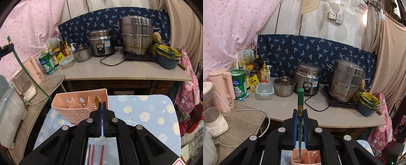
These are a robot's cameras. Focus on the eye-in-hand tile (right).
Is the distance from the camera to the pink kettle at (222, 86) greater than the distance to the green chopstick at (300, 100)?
Yes
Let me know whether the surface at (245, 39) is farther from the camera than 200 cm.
No
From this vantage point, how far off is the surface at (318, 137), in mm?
~68 mm
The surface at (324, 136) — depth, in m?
~0.064 m
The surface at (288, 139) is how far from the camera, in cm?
~6.5 cm
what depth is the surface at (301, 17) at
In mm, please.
~895 mm
